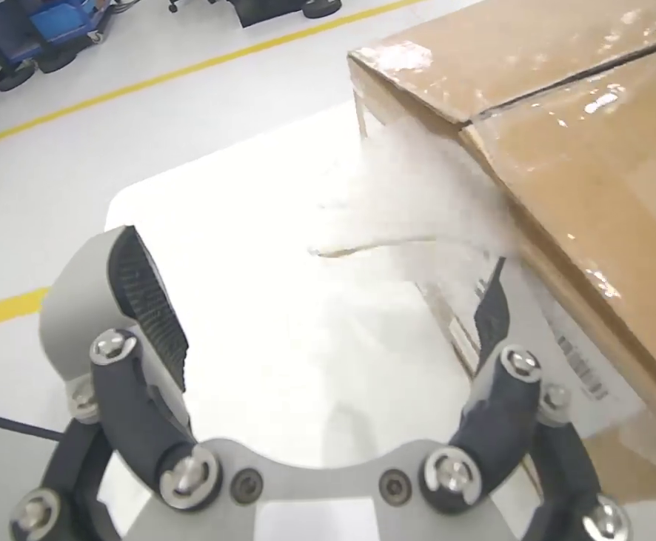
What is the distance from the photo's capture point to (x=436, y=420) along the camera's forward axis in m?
0.239

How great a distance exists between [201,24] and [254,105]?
1.392 m

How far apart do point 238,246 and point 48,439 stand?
0.534 m

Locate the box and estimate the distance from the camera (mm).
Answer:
(621, 166), 106 mm

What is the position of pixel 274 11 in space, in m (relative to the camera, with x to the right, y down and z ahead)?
(-0.355, -1.706, 2.171)

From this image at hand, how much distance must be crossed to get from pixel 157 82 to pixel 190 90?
1.092ft

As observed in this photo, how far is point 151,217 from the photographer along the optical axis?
0.419 m

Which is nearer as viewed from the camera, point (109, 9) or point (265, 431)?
point (265, 431)

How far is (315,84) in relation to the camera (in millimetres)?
1661

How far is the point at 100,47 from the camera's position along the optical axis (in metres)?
2.643

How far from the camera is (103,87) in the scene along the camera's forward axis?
2.172 metres

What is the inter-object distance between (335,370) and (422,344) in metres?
0.067

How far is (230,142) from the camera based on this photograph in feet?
5.028

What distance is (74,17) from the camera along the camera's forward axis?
251.6cm

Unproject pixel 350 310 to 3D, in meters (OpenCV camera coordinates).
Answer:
(0.019, 0.032, 0.296)

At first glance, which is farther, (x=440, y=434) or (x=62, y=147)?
(x=62, y=147)

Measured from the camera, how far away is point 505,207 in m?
0.118

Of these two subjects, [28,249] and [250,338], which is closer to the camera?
[250,338]
